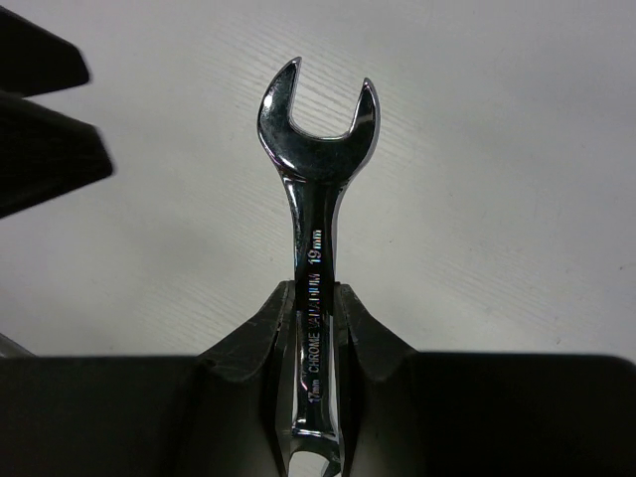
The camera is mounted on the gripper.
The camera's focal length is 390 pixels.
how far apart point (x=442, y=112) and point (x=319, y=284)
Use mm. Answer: about 215 mm
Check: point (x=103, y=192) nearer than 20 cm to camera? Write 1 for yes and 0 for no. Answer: 0
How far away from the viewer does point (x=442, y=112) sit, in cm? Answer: about 29.1 cm
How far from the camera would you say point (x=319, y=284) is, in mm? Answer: about 131 mm
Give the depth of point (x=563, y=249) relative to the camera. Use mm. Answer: about 278 mm
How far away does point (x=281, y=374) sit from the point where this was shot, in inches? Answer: about 3.3 in
